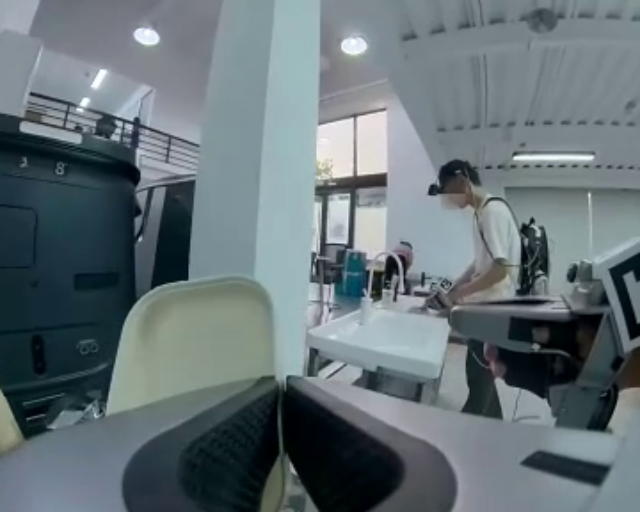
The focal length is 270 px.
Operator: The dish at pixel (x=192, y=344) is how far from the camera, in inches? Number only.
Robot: 4.9
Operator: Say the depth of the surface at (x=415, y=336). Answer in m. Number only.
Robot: 1.046
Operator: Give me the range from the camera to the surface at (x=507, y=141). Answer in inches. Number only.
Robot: 122.2
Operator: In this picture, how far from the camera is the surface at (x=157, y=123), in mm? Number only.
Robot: 4654
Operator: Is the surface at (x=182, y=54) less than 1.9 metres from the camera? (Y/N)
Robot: N
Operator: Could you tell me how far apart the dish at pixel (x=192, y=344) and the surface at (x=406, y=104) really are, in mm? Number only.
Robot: 3047
